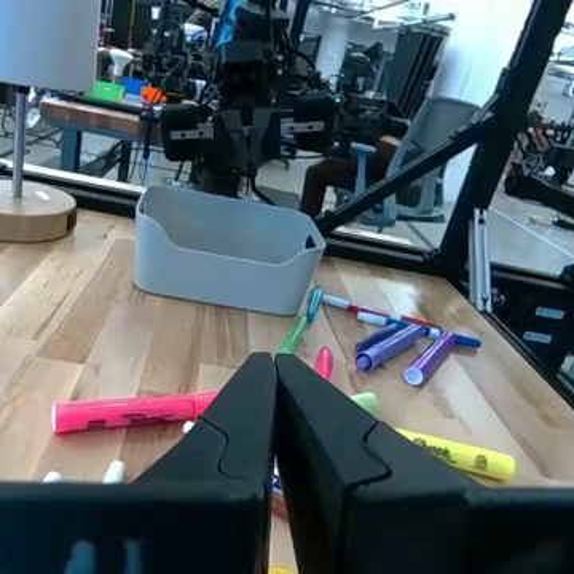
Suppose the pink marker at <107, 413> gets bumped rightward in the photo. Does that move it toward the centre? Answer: yes
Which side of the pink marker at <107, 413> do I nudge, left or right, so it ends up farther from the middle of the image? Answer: right
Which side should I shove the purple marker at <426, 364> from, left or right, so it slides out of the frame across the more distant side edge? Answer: right
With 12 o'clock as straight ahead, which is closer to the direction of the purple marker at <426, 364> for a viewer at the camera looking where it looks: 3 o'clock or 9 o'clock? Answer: 3 o'clock
